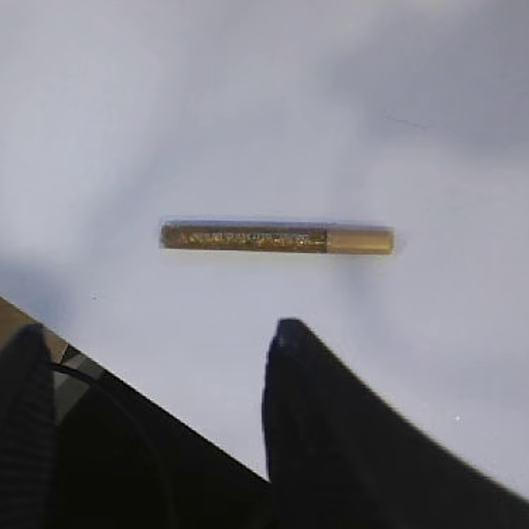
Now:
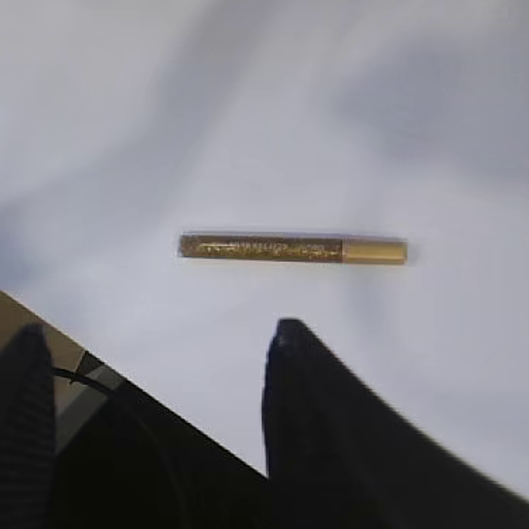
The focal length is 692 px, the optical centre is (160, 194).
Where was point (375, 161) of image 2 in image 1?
[361, 147]
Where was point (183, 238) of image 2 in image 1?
[164, 228]
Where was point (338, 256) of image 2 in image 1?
[323, 246]
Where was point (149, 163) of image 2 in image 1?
[128, 150]
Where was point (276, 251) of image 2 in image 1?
[260, 241]
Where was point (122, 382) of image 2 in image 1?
[102, 371]
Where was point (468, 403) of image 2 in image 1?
[457, 394]
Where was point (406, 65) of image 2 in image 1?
[393, 46]
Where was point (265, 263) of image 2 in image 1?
[249, 253]
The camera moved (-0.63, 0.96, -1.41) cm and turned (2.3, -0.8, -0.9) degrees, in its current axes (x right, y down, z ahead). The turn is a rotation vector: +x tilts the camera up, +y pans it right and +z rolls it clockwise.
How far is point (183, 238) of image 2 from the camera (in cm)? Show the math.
In image 1: (164, 228)
Lens distortion: small
With the camera's turn undone = (164, 228) rotated by (-2.3, 0.8, 0.9) degrees = (173, 256)
Parallax in y = 256 − 238 = 18 px
Pixels from centre = 256 − 194 = 62 px
Depth = (focal length × move down − pixels from centre × move ahead) / parallax = (692 × 0.96 − 62 × (-1.41)) / 18 = (664.32 − (-87.42)) / 18 = 751.74 / 18 = 41.8 cm
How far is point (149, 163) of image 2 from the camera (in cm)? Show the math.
In image 1: (128, 150)
Lens distortion: small
With the camera's turn undone = (128, 150) rotated by (-2.3, 0.8, 0.9) degrees = (138, 177)
Parallax in y = 177 − 163 = 14 px
Pixels from centre = 177 − 194 = -17 px
Depth = (focal length × move down − pixels from centre × move ahead) / parallax = (692 × 0.96 − (-17) × (-1.41)) / 14 = (664.32 − 23.97) / 14 = 640.35 / 14 = 45.7 cm
